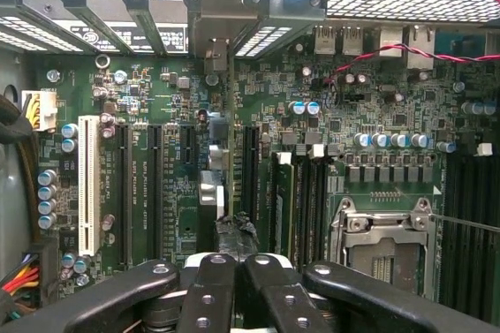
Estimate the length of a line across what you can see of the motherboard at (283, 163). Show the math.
Real size ≈ 27.3 cm
Edges: (40, 161), (446, 165)
Apparent size = √((446 - 40)² + (165 - 161)²) = 406 px
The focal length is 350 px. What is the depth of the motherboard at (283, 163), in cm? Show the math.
Distance = focal length × real size / apparent size = 350 × 27.3 / 406 = 23.5 cm
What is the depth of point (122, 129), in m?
0.219
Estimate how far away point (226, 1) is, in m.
0.118
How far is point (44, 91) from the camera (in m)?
0.217
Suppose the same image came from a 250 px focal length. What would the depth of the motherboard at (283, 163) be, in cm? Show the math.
Distance = focal length × real size / apparent size = 250 × 27.3 / 406 = 16.8 cm
